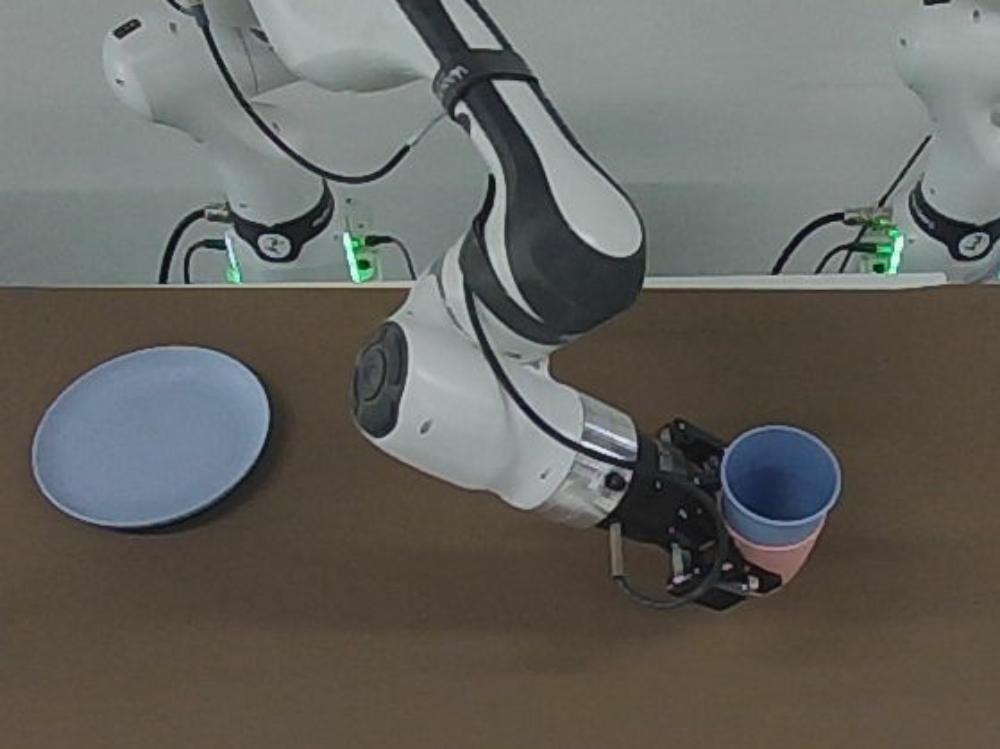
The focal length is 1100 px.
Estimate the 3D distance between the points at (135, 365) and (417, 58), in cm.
61.2
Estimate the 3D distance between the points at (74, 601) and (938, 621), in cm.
78.5
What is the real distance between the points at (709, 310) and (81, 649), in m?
0.72
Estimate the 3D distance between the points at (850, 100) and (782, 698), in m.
1.18
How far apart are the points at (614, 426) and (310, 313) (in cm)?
61.7
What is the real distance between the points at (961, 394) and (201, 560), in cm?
78.1
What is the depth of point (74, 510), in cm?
104.7
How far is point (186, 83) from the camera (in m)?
1.07
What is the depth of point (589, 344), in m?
1.20
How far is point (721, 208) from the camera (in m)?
1.95
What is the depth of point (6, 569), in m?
1.01
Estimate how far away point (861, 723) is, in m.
0.94
